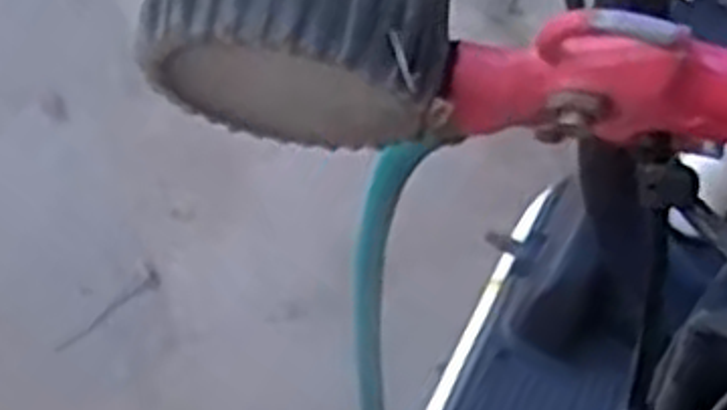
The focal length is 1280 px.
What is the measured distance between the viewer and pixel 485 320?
3.322ft

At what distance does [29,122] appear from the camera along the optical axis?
1657 mm

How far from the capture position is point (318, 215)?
147.6 cm

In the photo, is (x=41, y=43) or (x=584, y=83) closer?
(x=584, y=83)

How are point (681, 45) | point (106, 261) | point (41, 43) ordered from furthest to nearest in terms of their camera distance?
point (41, 43), point (106, 261), point (681, 45)

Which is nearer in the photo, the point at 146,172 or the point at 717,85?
the point at 717,85

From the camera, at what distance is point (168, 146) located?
158.6 cm

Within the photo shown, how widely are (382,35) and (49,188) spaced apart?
1354mm

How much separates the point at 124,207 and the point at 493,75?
4.159 feet

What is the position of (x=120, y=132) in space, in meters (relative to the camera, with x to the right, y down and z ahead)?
(-0.296, -0.088, 1.625)

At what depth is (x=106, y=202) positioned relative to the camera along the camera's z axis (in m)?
1.556

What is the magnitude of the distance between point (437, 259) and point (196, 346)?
0.286 metres

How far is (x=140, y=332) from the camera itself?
1.429 meters

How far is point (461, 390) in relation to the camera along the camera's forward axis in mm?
991

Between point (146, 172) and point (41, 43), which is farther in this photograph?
point (41, 43)

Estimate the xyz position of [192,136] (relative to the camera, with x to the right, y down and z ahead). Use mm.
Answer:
(-202, -81, 1575)

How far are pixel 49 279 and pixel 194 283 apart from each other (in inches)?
6.67

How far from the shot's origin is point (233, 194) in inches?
58.50

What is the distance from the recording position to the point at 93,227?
1.533 metres

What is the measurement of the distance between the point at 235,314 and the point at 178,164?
0.212 m

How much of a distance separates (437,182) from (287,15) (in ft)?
3.853

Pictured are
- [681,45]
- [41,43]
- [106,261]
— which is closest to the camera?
[681,45]

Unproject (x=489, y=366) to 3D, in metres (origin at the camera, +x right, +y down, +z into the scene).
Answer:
(0.098, 0.126, 0.991)
